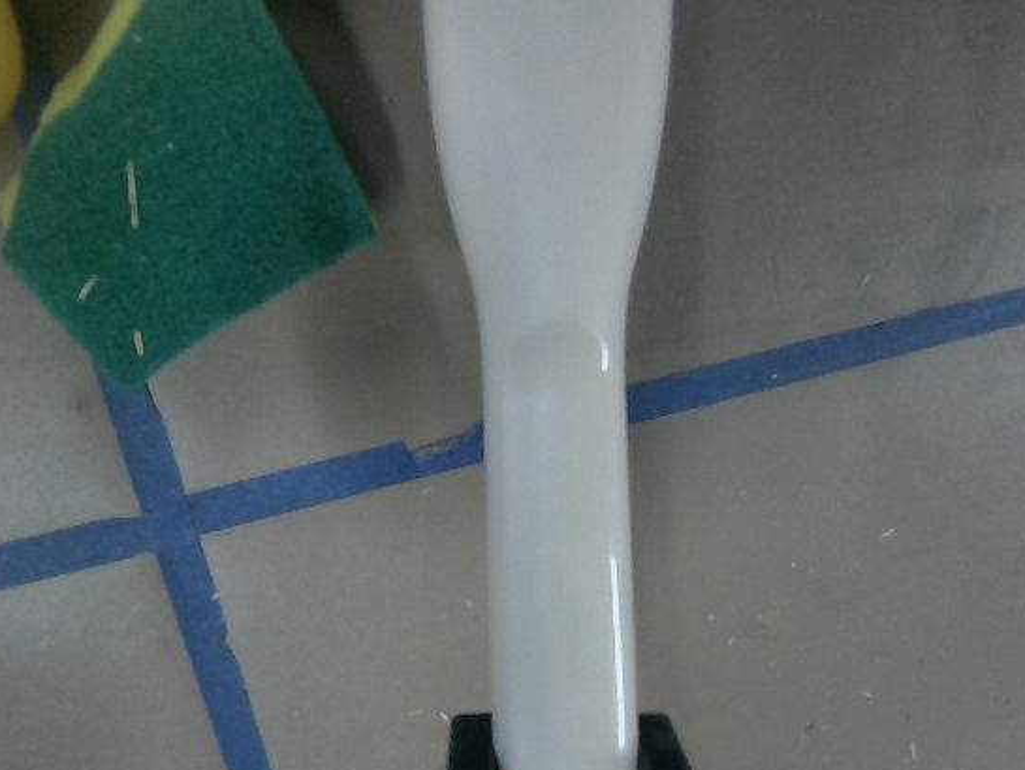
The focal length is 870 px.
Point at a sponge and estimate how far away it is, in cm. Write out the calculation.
Location: (172, 187)
Edge pixels: (13, 266), (306, 81)
Size in pixels = sqrt((306 - 13)^2 + (266 - 81)^2) = 347 px
Real size ≈ 6.6 cm
Distance from the camera = focal length * real size / size in pixels = 870 * 6.6 / 347 = 16.5 cm
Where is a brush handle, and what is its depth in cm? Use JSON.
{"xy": [546, 377], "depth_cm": 13.5}
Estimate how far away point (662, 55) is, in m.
0.138
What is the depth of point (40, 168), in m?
0.160
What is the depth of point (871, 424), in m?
0.231
